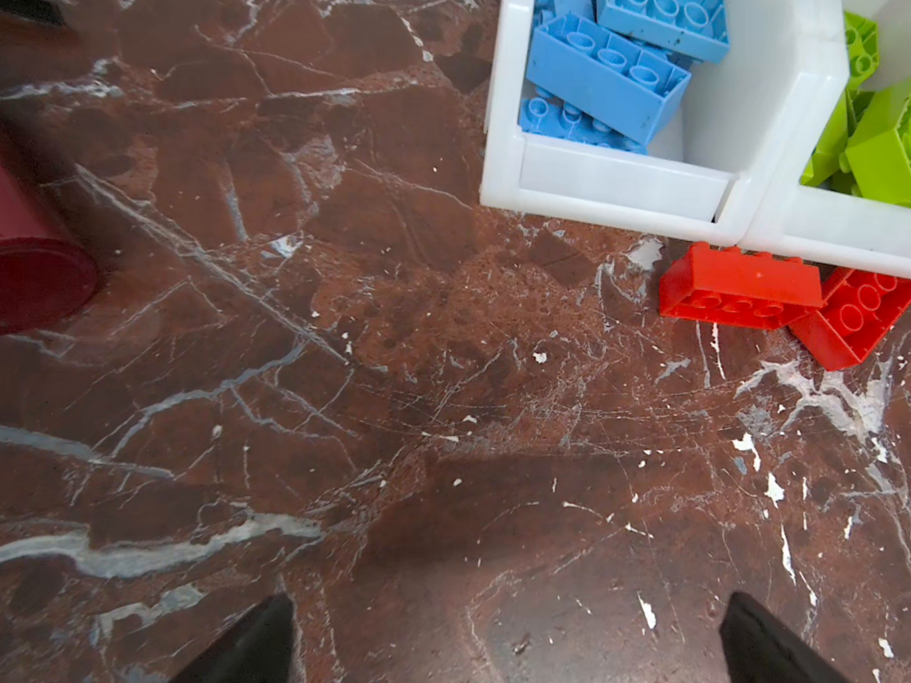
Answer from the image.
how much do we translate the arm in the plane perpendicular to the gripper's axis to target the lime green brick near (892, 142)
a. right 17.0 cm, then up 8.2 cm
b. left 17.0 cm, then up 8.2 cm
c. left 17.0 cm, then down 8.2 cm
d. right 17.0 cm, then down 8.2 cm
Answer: a. right 17.0 cm, then up 8.2 cm
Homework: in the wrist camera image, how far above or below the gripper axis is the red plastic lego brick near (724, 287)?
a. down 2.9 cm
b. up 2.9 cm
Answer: b. up 2.9 cm
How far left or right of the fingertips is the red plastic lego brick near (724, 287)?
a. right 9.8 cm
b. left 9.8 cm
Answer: a. right 9.8 cm
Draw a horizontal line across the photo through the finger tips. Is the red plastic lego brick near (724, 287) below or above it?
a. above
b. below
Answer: a. above
